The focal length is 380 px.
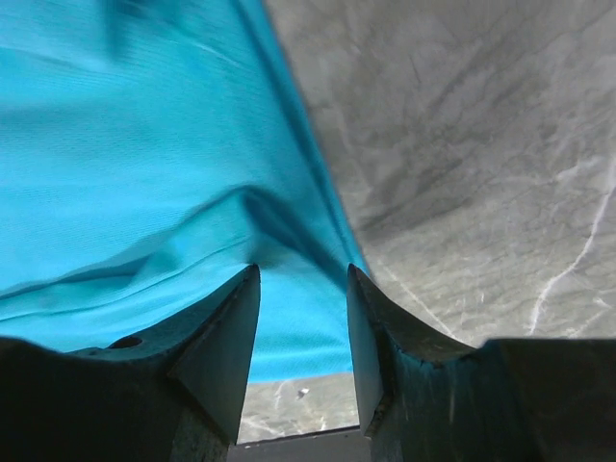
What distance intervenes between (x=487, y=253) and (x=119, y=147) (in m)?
0.144

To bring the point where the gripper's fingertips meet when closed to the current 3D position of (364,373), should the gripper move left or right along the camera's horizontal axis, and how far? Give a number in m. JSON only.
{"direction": "right", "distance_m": 0.018}

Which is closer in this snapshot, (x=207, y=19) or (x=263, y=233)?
(x=207, y=19)

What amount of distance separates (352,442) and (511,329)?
19.8cm

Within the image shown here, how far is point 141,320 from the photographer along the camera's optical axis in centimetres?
19.7

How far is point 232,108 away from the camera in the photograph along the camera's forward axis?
116 millimetres

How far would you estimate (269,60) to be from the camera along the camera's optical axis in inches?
4.17

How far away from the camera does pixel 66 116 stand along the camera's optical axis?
120mm

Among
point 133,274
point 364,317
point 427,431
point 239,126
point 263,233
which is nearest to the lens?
point 427,431

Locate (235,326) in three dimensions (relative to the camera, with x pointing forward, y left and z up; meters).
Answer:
(0.108, 0.023, -0.028)

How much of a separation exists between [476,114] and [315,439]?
31.1 centimetres

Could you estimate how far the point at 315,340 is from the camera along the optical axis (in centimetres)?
19.9

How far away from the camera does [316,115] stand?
0.387 feet

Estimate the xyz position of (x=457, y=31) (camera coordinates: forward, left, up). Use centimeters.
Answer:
(9.8, -3.7, 5.2)

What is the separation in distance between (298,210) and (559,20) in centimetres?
9.5

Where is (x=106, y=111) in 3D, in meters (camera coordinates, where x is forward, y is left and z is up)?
(0.118, 0.066, 0.037)

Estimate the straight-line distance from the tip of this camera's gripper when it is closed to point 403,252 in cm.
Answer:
4.4

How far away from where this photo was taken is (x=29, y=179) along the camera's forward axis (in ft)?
0.455

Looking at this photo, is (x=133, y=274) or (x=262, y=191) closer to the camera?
(x=262, y=191)

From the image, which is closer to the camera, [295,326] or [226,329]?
[226,329]

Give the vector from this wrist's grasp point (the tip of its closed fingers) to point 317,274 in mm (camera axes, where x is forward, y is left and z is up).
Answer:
(15, -6, -1)

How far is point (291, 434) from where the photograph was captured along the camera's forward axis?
328 mm

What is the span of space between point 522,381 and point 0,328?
267 mm

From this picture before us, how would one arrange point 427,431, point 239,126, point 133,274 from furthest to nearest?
point 133,274 > point 239,126 > point 427,431

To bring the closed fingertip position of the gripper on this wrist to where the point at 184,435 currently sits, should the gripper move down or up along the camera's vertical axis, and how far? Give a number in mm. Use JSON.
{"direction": "down", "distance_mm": 20}

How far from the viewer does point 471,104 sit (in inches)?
4.40

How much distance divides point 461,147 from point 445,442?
9.7 centimetres
